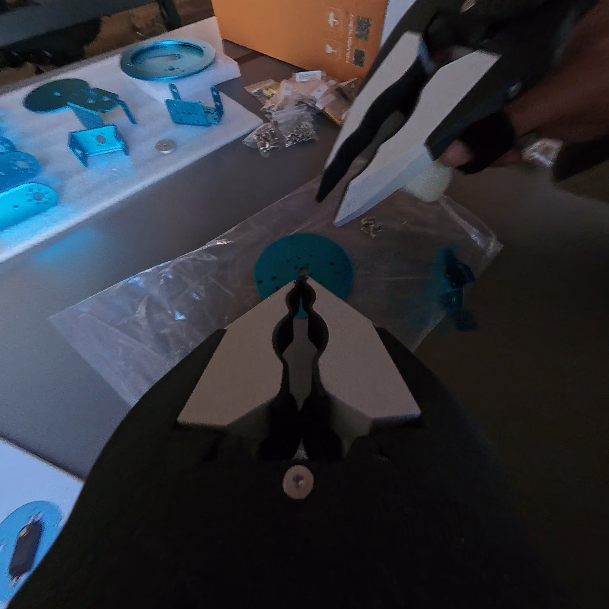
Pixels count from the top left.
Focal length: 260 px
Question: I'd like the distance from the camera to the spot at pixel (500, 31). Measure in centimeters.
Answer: 11.7 centimeters

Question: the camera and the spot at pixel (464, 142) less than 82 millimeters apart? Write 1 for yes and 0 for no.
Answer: 0

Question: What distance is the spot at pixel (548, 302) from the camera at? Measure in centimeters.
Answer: 19.6 centimeters

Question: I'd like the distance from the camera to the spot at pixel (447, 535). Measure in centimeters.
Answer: 4.3 centimeters

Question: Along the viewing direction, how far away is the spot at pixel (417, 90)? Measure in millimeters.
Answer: 154 millimeters

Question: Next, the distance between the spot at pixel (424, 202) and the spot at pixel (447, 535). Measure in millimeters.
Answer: 257 millimeters

